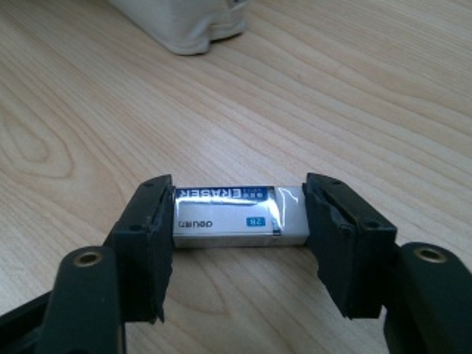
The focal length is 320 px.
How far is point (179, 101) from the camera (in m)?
0.143
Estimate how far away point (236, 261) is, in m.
0.106
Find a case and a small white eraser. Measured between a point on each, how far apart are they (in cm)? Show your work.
Case: at (189, 25), depth ≈ 15.2 cm
Small white eraser: at (233, 217), depth ≈ 9.0 cm
Difference in the image plane ≈ 8.5 cm
Depth difference = 15.2 - 9.0 = 6.2 cm
Distance = √(difference in the image plane² + depth difference²) = √(8.5² + 6.2²) = 10.5 cm
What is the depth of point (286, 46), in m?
0.163
